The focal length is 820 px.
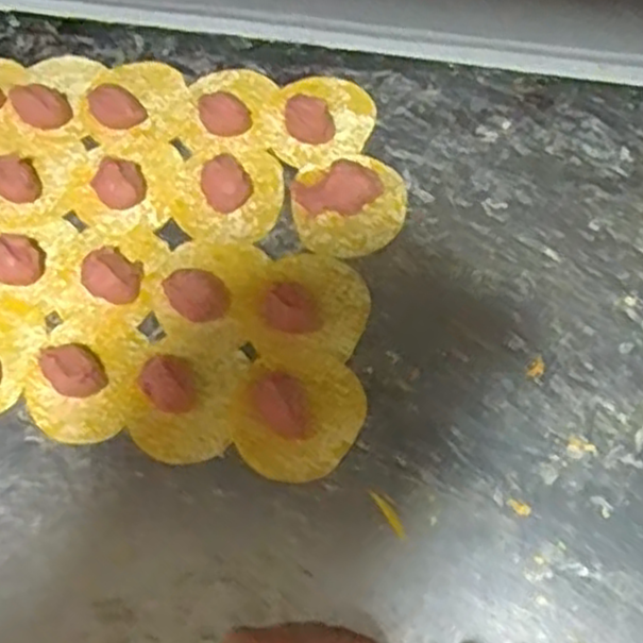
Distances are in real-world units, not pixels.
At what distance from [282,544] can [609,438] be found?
20.6 centimetres

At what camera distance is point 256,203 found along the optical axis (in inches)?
22.44

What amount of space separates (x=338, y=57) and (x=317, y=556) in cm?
36.9

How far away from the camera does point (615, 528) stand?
0.474 meters

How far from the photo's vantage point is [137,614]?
1.503 ft

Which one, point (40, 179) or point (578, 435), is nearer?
point (578, 435)

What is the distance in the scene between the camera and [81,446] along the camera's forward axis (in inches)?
20.23

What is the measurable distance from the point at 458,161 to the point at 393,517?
0.255 m

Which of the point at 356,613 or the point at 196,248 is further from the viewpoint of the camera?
the point at 196,248

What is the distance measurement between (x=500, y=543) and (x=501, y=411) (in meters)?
0.079

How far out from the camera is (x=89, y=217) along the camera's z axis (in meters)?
0.571

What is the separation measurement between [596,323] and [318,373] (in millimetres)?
182

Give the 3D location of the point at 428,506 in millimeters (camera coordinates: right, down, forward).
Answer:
(63, 109, 484)

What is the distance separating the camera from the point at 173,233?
0.563m

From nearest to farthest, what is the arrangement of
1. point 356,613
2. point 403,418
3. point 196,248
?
1. point 356,613
2. point 403,418
3. point 196,248

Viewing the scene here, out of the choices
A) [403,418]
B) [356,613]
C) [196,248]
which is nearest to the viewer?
[356,613]

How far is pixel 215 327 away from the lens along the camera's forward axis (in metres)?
0.536

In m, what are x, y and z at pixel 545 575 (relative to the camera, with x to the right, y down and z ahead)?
(0.127, 0.144, 0.466)

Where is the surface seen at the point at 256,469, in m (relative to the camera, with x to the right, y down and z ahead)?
(-0.039, 0.089, 0.496)

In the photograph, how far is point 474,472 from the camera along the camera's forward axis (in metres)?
0.492

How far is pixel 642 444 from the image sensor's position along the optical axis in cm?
49.2

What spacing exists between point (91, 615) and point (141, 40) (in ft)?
1.397
